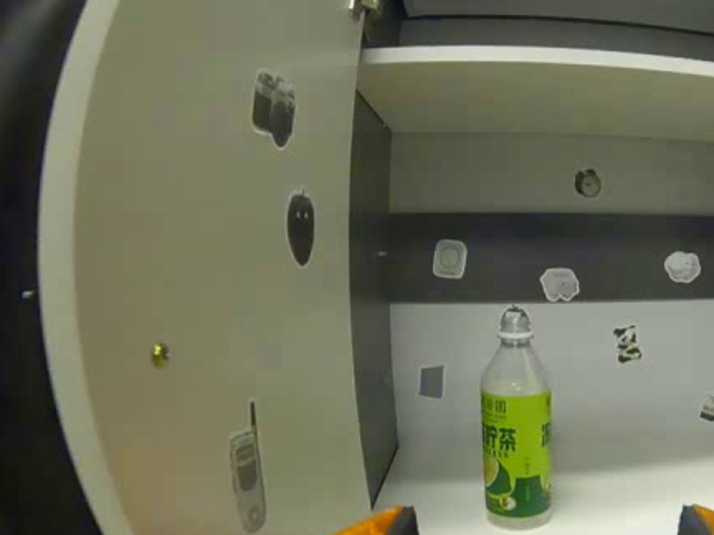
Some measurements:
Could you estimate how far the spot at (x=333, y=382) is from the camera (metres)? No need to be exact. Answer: It's 0.33 m away.
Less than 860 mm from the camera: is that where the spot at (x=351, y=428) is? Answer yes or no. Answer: Yes.
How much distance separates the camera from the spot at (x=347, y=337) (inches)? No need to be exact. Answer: Its depth is about 14 in.
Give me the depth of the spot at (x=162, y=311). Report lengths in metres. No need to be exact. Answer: It's 0.16 m away.
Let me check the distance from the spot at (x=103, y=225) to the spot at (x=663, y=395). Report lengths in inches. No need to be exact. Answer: Just about 25 in.
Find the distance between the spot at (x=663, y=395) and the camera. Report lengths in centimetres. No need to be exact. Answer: Roughly 56 cm from the viewpoint.
